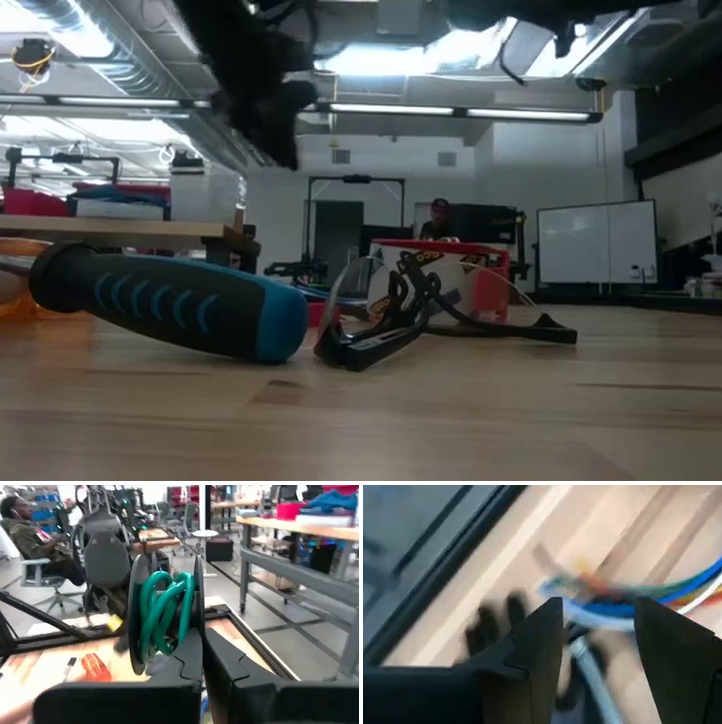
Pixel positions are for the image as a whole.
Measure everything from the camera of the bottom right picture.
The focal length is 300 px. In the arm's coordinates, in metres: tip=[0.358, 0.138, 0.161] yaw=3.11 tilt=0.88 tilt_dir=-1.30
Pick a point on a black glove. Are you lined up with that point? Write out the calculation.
Black glove: pixel (492, 625)
Where the gripper would land, going straight down: (644, 668)
Offset right in the picture ≈ -0.138 m
Offset up in the picture ≈ 0.045 m
Picture right, in the arm's axes = (cos(yaw), sin(yaw)) = (cos(3.11), sin(3.11)) = (-1.000, 0.032)
Picture up, in the arm's axes = (-sin(yaw), cos(yaw)) = (-0.032, -1.000)
Move = offset right · picture right + offset up · picture up = -0.138 · (-1.000, 0.032) + 0.045 · (-0.032, -1.000) = (0.137, -0.049) m
Goal = tip + move = (0.358, 0.138) + (0.137, -0.049) = (0.495, 0.089) m
Length of the move = √(0.137² + (-0.049)²) = 0.145 m
Lined up (within 0.02 m)? 0.145 ≥ 0.02, so no
